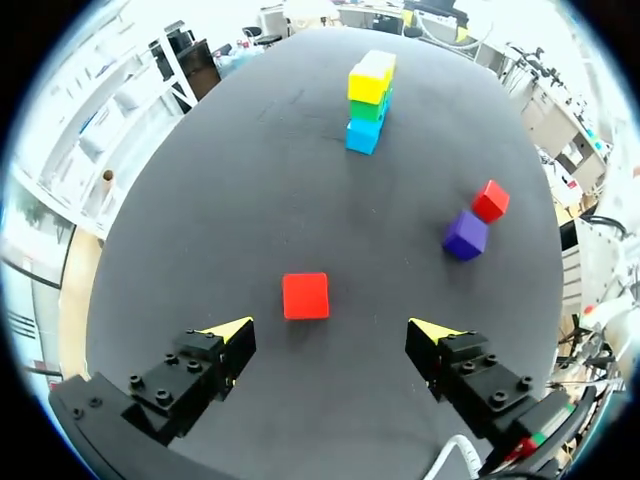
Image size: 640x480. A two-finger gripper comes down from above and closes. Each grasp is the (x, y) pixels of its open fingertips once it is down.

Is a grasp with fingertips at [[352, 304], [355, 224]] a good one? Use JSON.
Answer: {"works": false, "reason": "misses"}

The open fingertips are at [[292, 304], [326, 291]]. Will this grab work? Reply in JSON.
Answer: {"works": false, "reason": "too_narrow"}

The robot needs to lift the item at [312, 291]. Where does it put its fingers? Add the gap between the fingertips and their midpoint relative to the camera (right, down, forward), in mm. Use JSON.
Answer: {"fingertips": [[276, 301], [343, 294]], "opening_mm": 53, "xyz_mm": [-16, 42, 160]}

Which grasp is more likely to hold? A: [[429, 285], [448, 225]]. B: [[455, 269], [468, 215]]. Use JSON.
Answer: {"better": "B", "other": "finger_hits_object"}

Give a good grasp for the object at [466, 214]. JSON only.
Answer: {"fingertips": [[439, 201], [481, 279]]}

